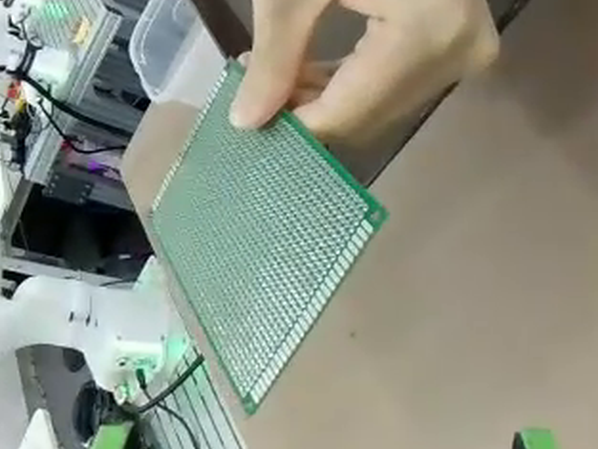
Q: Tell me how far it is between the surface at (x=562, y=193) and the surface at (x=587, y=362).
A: Roughly 12.8 cm.
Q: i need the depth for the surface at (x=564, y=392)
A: Roughly 44.7 cm.
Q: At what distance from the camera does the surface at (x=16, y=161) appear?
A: Roughly 208.9 cm.
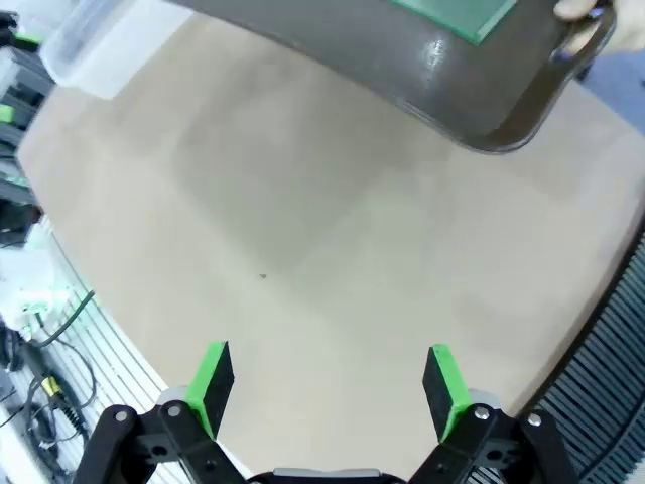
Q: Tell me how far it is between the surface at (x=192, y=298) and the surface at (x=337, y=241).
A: Roughly 17.9 cm.
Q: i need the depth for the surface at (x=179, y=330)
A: Roughly 39.5 cm.
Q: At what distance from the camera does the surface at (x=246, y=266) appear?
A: Roughly 38.5 cm.
